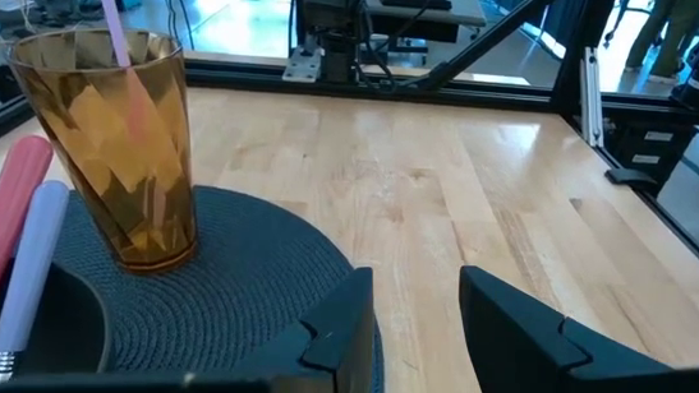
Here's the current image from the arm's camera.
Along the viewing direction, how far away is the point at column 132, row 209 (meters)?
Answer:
Close to 0.284 meters.
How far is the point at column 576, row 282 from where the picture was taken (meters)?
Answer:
I'd estimate 0.334 meters.
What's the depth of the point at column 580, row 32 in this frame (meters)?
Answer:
I'd estimate 0.582 meters.
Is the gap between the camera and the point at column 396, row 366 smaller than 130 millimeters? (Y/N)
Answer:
N.
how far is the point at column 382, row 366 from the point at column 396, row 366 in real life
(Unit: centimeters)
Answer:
1.0 centimeters
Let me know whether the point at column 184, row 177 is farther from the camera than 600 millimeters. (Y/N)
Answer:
N.
